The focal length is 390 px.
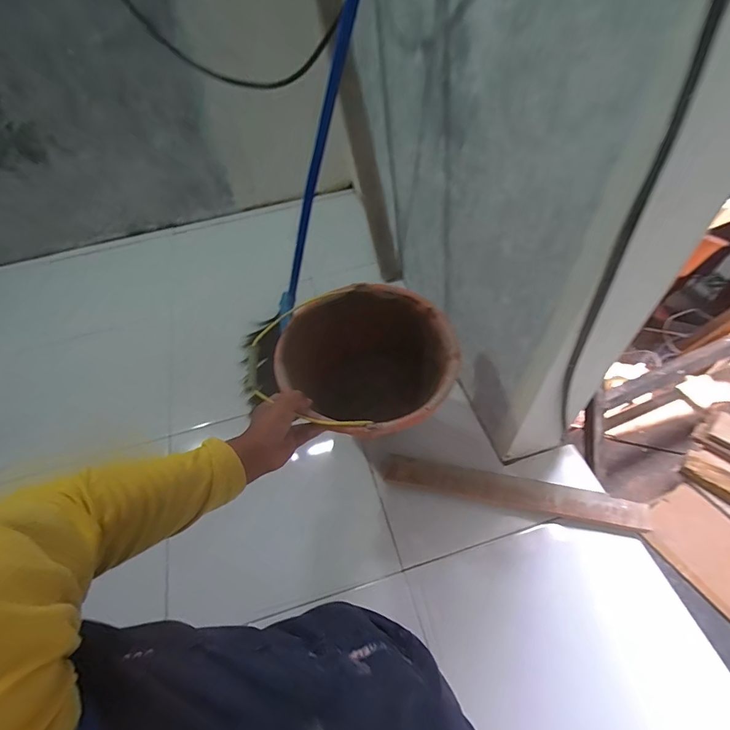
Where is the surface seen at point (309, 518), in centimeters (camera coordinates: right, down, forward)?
(-10.1, 27.7, 71.2)

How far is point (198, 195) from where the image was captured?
1.358 m

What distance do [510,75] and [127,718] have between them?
64.6 cm

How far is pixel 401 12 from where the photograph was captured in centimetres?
68.6

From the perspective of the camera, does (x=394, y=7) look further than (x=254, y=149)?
No

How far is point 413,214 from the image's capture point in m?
0.914

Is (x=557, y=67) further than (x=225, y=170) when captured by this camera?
No

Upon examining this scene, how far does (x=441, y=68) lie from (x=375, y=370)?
513 millimetres

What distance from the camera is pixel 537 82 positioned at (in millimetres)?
415

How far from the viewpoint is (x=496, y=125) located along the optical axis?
505 mm

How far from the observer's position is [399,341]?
2.579 ft

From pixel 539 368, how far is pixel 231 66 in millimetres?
1223

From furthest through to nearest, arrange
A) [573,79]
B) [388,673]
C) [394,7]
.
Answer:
[394,7]
[573,79]
[388,673]

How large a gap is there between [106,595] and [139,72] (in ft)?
4.000

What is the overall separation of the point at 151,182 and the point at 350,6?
3.137ft

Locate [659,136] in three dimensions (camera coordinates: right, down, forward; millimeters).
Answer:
(223, -173, 299)

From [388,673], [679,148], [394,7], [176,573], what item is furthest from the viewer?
[394,7]

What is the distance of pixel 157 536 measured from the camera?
42.8 cm

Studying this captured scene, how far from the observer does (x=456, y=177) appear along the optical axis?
648 mm

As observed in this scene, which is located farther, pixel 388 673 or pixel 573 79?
pixel 573 79

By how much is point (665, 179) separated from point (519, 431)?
1.481 feet

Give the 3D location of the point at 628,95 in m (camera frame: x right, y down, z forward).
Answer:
(0.214, -0.218, 0.319)

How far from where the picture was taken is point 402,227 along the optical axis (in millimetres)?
1019
